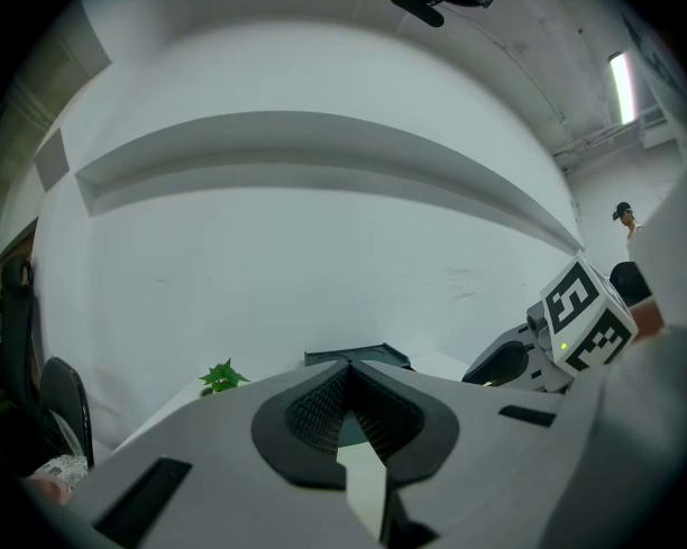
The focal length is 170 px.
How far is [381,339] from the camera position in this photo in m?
0.514

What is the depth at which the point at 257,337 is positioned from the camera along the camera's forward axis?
0.437 meters

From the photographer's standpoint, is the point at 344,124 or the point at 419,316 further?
the point at 419,316

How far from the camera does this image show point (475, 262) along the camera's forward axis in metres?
0.646

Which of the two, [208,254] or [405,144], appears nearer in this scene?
[208,254]

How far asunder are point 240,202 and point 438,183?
0.782 m

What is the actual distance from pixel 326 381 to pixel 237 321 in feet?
1.515

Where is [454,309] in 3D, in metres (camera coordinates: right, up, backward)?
(0.439, -0.140, -0.594)

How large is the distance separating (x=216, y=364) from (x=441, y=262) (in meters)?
0.843

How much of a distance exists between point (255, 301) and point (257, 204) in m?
0.291

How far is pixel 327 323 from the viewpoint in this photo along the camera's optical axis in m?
0.483

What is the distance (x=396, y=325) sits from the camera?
53.1 cm

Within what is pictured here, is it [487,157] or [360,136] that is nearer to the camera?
[360,136]

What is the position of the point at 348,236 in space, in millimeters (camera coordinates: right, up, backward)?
(16, 120, -523)

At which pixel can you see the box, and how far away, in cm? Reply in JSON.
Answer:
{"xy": [356, 355], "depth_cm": 43.7}

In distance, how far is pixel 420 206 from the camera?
599 mm

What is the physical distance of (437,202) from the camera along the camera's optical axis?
2.045ft

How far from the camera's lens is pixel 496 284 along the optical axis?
67.7cm
